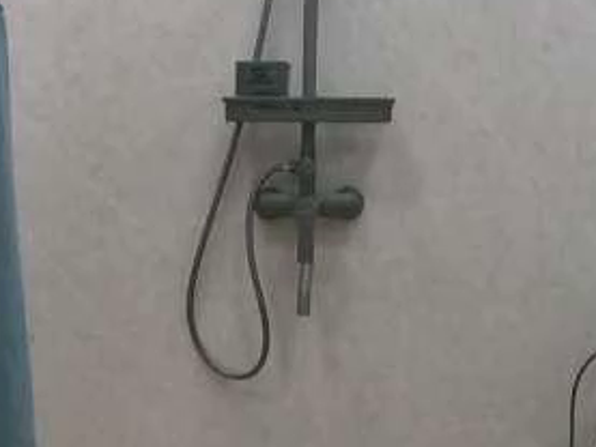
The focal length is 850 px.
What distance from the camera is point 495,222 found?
153.3 cm

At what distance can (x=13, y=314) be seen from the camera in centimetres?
45.2

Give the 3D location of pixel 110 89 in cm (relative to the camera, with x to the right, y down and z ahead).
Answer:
(-33.6, -24.0, 152.8)

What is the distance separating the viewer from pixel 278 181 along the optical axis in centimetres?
150.2

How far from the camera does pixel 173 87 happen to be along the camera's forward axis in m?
1.52

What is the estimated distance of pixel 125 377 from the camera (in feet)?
5.22

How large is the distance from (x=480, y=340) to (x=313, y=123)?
1.649 ft

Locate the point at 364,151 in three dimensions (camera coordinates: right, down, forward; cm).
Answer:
(11.7, -12.5, 152.7)

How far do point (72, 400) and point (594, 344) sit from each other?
0.98m

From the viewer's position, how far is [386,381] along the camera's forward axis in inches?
61.98

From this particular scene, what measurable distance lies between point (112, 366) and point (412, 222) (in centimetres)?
62.2

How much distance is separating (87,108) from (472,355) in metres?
0.83

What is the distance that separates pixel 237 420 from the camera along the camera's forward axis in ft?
5.23

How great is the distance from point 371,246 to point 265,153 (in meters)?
0.25

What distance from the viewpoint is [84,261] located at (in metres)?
1.57

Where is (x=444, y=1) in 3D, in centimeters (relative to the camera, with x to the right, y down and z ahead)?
(24.7, -37.6, 149.2)

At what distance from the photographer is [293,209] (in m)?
1.48

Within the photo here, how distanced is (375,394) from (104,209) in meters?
0.61
